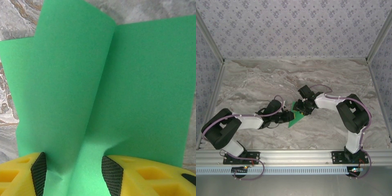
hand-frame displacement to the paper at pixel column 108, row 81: 0.5 in right, 1.9 in up, 0.1 in back.
